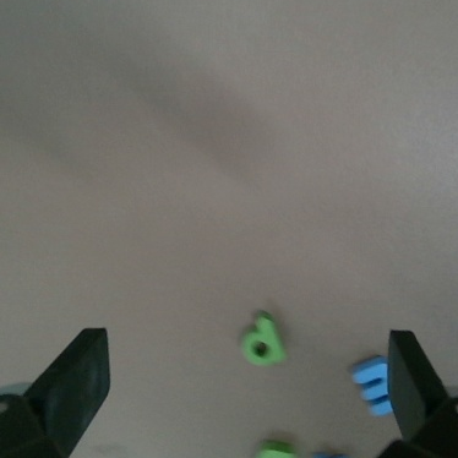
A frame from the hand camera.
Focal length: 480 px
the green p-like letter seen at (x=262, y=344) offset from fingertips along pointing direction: 15 cm
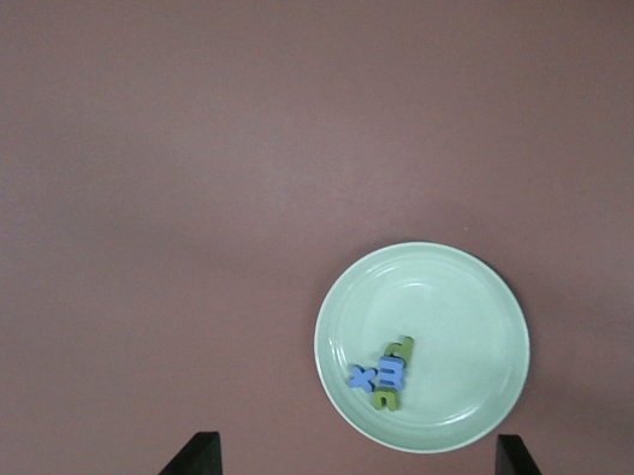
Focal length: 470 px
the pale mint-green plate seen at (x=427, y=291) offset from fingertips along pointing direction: 29 cm
